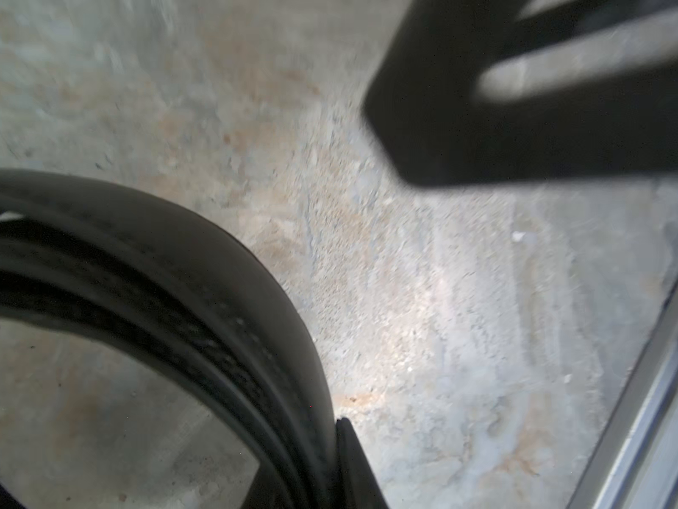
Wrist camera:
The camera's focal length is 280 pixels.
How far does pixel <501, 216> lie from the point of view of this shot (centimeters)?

Roughly 16.9 cm

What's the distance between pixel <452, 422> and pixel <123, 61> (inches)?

Roughly 9.5 in

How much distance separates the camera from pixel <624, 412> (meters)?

Roughly 0.179 m

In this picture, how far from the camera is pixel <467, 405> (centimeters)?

Roughly 15.8 cm

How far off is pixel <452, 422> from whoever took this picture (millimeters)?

Roughly 156 mm

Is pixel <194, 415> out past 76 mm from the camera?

Yes

